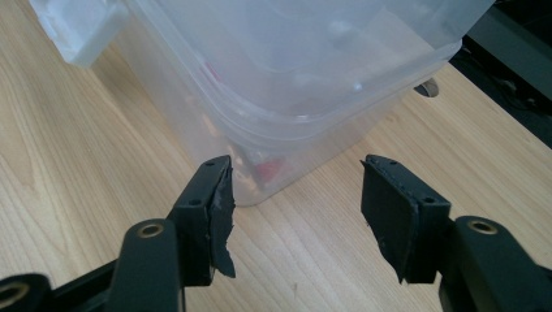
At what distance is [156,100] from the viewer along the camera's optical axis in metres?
0.224

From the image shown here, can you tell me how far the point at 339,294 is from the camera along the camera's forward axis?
197 millimetres

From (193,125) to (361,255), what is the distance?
157 millimetres

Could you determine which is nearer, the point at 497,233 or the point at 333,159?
the point at 497,233

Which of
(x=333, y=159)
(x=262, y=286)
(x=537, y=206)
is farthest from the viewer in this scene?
(x=537, y=206)

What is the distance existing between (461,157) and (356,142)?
5.07 inches

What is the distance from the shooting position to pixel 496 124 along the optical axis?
0.354 meters

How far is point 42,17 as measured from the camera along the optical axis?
177mm

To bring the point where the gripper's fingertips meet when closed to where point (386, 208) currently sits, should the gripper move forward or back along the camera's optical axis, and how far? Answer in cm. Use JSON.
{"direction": "back", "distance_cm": 2.9}

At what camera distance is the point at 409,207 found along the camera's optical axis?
7.2cm

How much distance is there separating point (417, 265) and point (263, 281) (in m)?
0.136

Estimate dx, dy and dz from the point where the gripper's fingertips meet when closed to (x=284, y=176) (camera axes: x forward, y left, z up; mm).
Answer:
(100, 2, -9)

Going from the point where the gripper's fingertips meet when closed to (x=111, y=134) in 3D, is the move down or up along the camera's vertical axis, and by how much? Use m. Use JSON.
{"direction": "up", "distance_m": 0.023}

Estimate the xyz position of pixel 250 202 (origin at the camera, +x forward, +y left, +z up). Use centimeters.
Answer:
(20.8, 1.8, -3.4)

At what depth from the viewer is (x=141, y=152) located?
0.210m

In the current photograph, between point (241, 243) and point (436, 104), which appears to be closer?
point (241, 243)

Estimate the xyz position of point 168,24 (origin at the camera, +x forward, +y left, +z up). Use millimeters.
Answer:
(140, 53, 66)

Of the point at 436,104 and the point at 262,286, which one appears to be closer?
the point at 262,286

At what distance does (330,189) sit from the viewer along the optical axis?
23.8 centimetres

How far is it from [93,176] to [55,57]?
0.117m

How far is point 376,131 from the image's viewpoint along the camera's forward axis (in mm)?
288

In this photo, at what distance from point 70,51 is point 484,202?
1.197 feet

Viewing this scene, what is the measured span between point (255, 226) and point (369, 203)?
0.410ft

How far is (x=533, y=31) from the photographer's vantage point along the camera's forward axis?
1258mm

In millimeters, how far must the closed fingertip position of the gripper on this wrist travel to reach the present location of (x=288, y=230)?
110

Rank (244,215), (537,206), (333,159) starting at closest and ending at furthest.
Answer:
1. (244,215)
2. (333,159)
3. (537,206)

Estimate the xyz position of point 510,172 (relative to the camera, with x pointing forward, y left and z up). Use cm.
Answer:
(31.4, -26.3, -1.8)
